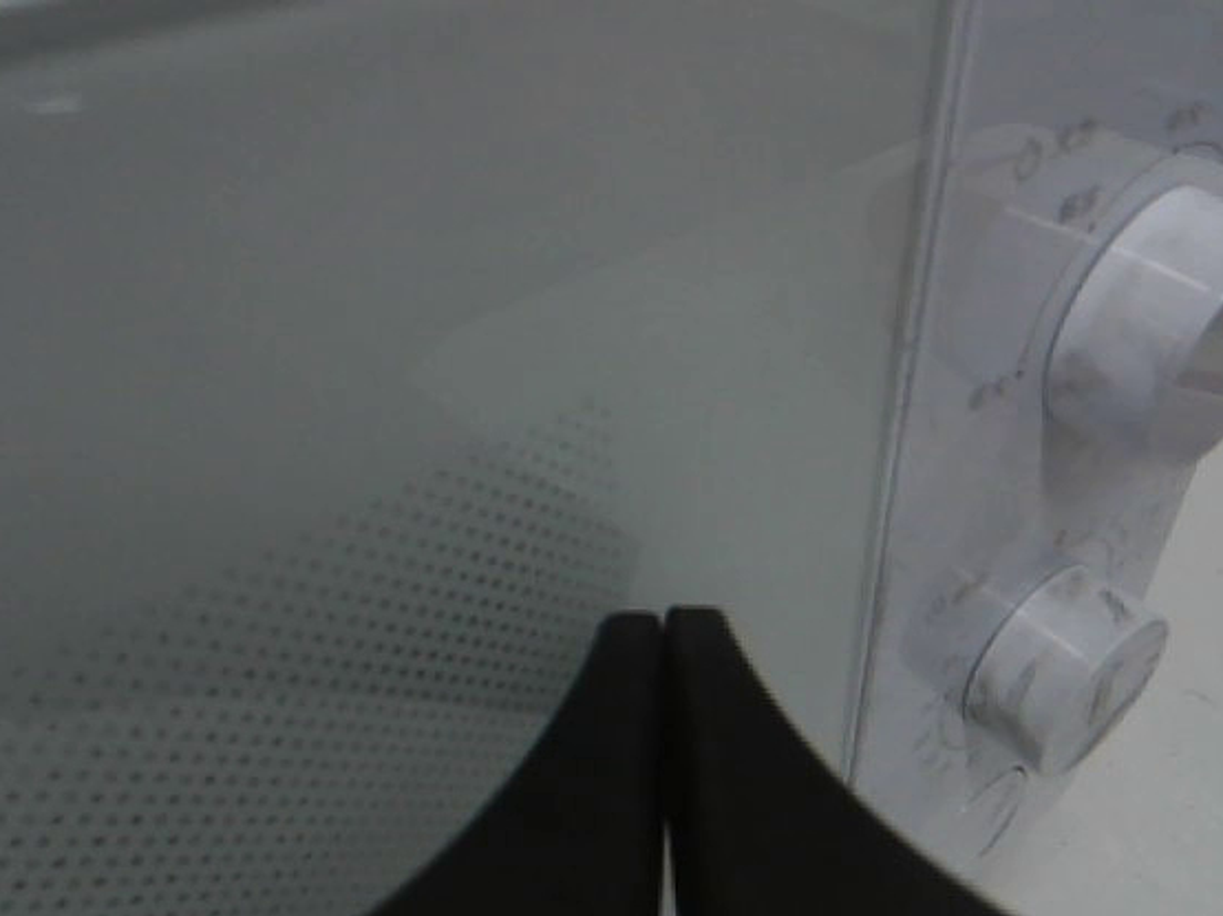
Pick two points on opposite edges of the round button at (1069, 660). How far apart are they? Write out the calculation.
Physical size ≈ 3.2 cm
Edges: (1004, 743), (1123, 594)
Size in pixels = sqrt((1123 - 1004)^2 + (743 - 594)^2) = 191 px
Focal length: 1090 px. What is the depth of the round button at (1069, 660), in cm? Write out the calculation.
Depth = focal length * physical size / size in pixels = 1090 * 3.2 / 191 = 18.3 cm
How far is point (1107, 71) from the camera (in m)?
0.125
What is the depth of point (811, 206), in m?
0.110
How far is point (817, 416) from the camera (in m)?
0.127
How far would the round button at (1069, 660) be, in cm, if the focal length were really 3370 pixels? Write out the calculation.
Depth = focal length * physical size / size in pixels = 3370 * 3.2 / 191 = 56.5 cm
